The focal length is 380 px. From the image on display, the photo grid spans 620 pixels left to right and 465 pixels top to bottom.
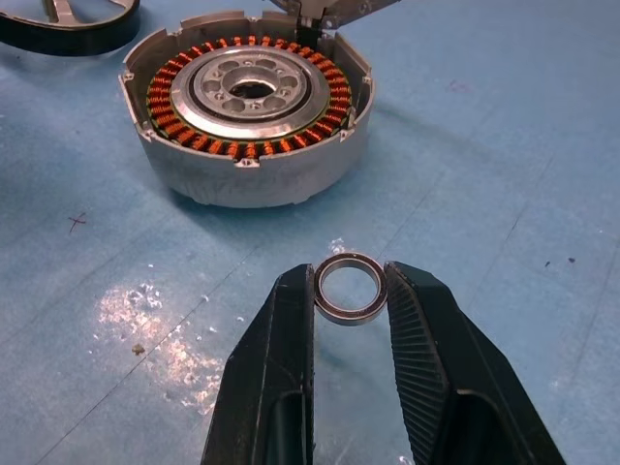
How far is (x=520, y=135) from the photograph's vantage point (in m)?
0.19

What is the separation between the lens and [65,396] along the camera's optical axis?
0.11m

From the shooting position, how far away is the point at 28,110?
17.8 cm

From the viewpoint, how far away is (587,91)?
0.22 metres

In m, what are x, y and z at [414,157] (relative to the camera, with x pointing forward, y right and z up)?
(0.177, 0.051, 0.035)

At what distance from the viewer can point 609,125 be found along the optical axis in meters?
0.20

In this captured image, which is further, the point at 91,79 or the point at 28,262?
the point at 91,79

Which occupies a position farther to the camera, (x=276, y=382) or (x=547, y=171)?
(x=547, y=171)

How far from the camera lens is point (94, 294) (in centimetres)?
13.0

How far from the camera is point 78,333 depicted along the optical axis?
12.2cm

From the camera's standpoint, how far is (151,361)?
11.9cm

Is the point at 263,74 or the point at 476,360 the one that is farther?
the point at 263,74

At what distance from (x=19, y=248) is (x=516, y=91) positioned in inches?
9.92

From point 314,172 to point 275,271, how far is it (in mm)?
38

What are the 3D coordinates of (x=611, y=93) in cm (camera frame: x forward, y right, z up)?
(22.1, 18.0, 8.2)

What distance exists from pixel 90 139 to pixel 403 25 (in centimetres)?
19.8

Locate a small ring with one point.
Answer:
[351,287]

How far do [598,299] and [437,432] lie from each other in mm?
124
